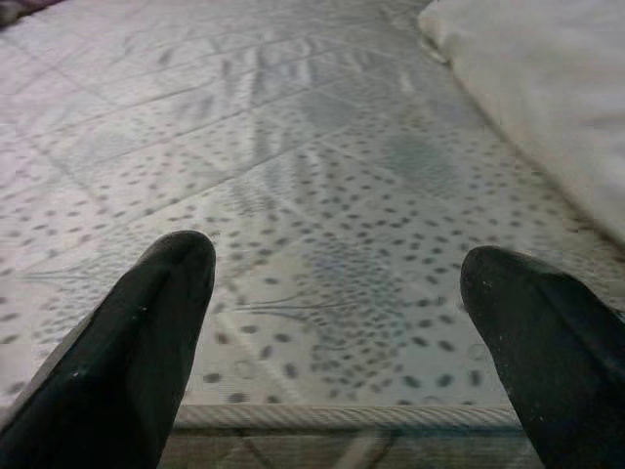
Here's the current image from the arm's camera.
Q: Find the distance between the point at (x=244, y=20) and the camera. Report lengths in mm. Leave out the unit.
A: 757
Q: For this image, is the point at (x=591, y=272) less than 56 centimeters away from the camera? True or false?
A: True
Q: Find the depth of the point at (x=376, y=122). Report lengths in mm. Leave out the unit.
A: 423
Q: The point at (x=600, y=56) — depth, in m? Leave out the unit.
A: 0.284
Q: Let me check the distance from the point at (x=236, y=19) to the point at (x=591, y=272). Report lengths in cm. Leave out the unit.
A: 74.7
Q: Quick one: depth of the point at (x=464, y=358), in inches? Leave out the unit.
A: 8.2
